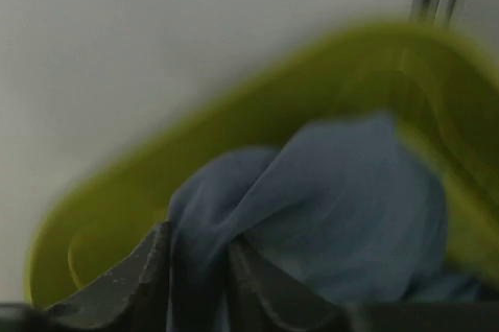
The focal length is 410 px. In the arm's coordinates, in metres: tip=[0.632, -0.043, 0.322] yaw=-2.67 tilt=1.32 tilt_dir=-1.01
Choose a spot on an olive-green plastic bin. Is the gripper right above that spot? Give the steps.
Olive-green plastic bin: at (465, 117)
Going straight down, the gripper lands at: (196, 235)
Offset right in the picture: about 0.152 m
Offset up in the picture: about 0.135 m
Picture right, in the arm's axes = (cos(yaw), sin(yaw)) = (cos(-2.67), sin(-2.67)) = (-0.891, -0.454)
Picture up, in the arm's axes = (-sin(yaw), cos(yaw)) = (0.454, -0.891)
Move = offset right * picture right + offset up * picture up = 0.152 * (-0.891, -0.454) + 0.135 * (0.454, -0.891) = (-0.074, -0.189) m
Target = tip + move = (0.632, -0.043) + (-0.074, -0.189) = (0.558, -0.232) m
Distance to move = sqrt((-0.074)^2 + (-0.189)^2) = 0.203 m
Lined up (within 0.02 m)? 0.203 >= 0.02, so no
